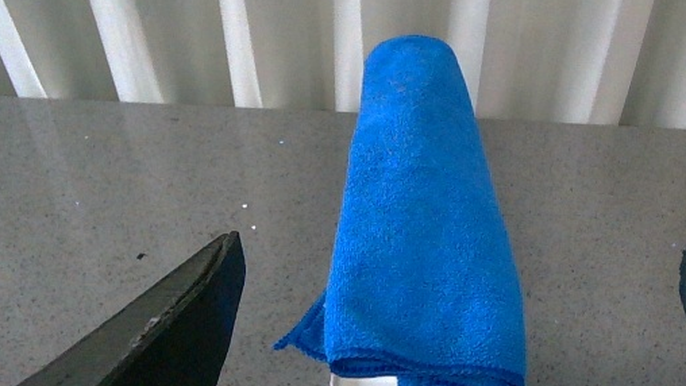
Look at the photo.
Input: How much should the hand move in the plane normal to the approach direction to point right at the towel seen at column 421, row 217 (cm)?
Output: right: 0.1 centimetres, then down: 14.8 centimetres
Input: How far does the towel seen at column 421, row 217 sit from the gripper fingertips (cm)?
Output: about 25.0 centimetres
